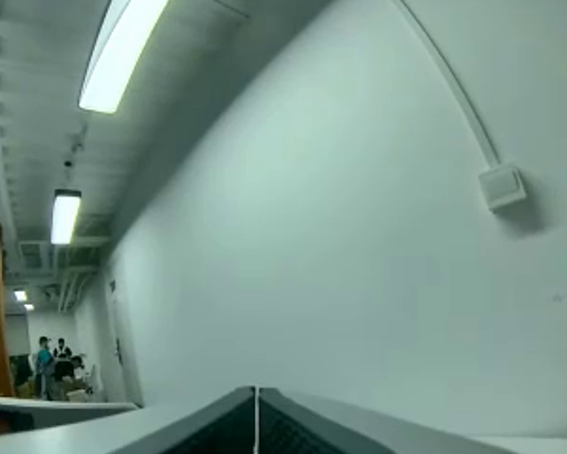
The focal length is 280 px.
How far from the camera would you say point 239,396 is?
95 millimetres

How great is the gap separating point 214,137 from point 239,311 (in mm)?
911

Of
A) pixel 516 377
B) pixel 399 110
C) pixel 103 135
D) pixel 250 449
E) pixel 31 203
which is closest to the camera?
pixel 250 449

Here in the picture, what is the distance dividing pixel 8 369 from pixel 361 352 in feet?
9.79

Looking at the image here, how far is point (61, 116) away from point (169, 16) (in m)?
1.04

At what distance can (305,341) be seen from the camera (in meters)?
0.98

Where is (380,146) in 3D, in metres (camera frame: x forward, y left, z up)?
(0.809, -0.282, 0.234)

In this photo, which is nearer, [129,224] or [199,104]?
[199,104]

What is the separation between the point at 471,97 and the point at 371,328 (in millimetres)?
679

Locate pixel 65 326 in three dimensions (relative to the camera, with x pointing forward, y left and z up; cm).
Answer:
(426.4, 403.1, -178.8)

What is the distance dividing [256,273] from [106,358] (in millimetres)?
4058

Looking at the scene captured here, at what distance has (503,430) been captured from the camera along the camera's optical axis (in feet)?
1.66

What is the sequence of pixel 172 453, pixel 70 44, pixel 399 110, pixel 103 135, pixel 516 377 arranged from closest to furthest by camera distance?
pixel 172 453 < pixel 516 377 < pixel 399 110 < pixel 70 44 < pixel 103 135

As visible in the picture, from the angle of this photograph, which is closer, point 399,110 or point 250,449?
point 250,449

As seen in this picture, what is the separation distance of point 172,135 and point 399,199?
1.68 meters

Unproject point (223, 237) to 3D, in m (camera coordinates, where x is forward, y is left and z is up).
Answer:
(1.378, 0.291, -0.049)

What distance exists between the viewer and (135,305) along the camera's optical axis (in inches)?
99.16

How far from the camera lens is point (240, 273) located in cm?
127.0

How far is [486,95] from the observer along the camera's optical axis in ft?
1.97

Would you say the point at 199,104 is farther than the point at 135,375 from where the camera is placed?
No

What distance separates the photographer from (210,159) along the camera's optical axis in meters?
1.50

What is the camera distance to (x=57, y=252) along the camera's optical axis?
3316mm

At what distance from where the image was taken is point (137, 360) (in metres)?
2.55
